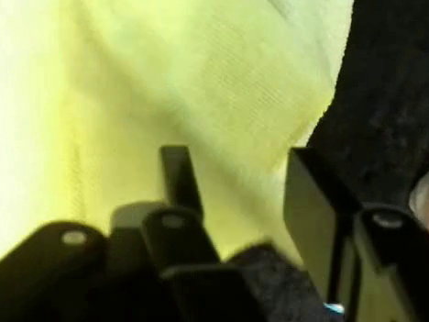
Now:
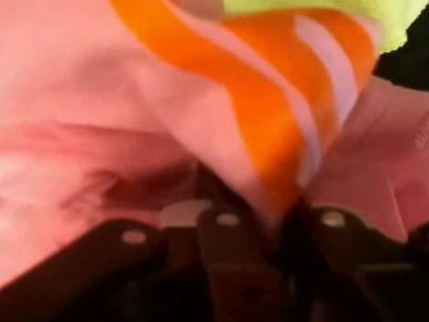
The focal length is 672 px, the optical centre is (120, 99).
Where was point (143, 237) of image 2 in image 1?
on the gripper
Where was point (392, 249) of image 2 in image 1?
on the gripper
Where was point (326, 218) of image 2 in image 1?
on the gripper
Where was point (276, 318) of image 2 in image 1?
on the gripper
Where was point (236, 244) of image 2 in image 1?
on the gripper
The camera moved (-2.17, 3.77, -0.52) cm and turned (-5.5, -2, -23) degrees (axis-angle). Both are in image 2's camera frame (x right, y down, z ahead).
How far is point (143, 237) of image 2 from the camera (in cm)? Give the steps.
In image 1: it moves with the camera, so can't triangulate
Depth ~ 12.0 cm
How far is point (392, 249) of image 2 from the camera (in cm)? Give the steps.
In image 1: it moves with the camera, so can't triangulate
Depth ~ 12.1 cm
